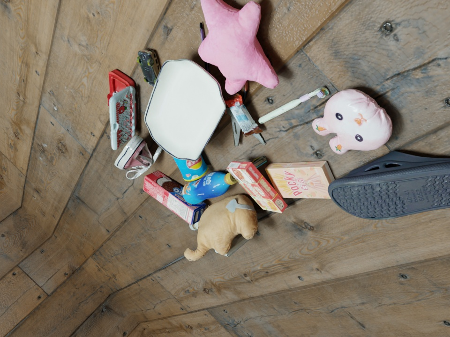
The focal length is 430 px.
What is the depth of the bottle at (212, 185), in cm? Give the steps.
Edges: (184, 198), (232, 176)
Actual size ~ 14.0 cm
Apparent size = sqrt((232 - 184)**2 + (198 - 176)**2) = 53 px
Depth = focal length * actual size / apparent size = 430 * 14.0 / 53 = 113.6 cm
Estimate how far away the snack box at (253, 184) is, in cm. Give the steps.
Edges: (235, 161), (280, 213)
Actual size ~ 15.9 cm
Apparent size = sqrt((280 - 235)**2 + (213 - 161)**2) = 69 px
Depth = focal length * actual size / apparent size = 430 * 15.9 / 69 = 99.1 cm
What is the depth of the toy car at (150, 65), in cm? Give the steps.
Edges: (139, 50), (153, 84)
Actual size ~ 8.6 cm
Apparent size = sqrt((153 - 139)**2 + (84 - 50)**2) = 37 px
Depth = focal length * actual size / apparent size = 430 * 8.6 / 37 = 99.9 cm
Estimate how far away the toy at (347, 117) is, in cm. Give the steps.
Edges: (329, 98), (379, 147)
Actual size ~ 12.4 cm
Apparent size = sqrt((379 - 329)**2 + (147 - 98)**2) = 70 px
Depth = focal length * actual size / apparent size = 430 * 12.4 / 70 = 76.2 cm
